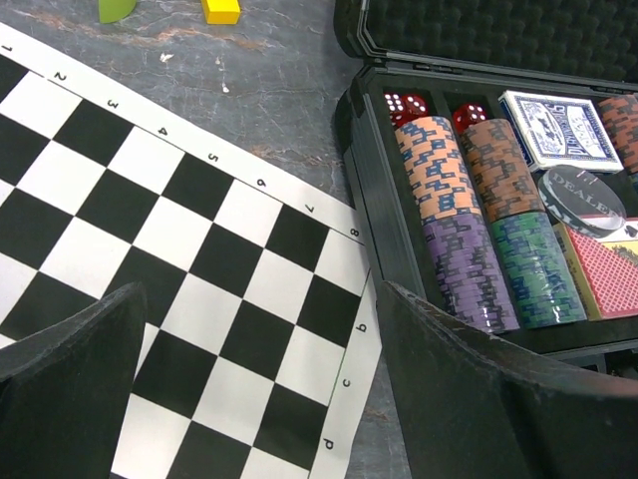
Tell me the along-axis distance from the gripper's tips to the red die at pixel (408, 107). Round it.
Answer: about 18 centimetres
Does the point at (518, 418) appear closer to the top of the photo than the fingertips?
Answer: no
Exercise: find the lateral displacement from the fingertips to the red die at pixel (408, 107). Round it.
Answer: right by 10 centimetres
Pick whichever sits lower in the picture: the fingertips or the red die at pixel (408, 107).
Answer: the fingertips
